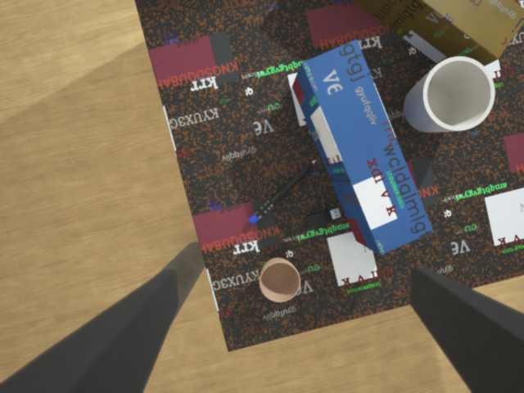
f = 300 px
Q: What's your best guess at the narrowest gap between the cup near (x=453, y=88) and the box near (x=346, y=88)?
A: 2.0 inches
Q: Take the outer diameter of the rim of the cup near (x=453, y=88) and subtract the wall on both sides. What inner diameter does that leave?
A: 2.8 inches
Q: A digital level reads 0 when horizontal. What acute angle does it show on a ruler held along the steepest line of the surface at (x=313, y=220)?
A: 2 deg
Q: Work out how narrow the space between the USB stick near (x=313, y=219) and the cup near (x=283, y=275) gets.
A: 1.9 inches
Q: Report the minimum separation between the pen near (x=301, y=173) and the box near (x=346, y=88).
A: 0.4 inches
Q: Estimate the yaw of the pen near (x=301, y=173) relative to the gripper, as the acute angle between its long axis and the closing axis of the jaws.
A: 43 deg
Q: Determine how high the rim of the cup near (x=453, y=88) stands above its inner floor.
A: 2.2 inches
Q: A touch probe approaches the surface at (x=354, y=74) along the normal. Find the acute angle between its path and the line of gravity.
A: 0 deg
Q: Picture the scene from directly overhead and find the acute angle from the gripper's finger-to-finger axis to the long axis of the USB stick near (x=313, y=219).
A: 18 deg
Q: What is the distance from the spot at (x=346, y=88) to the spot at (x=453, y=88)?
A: 6.5 inches
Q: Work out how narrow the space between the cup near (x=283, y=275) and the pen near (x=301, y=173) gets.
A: 1.9 inches
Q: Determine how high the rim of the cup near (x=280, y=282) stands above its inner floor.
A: 1.3 inches
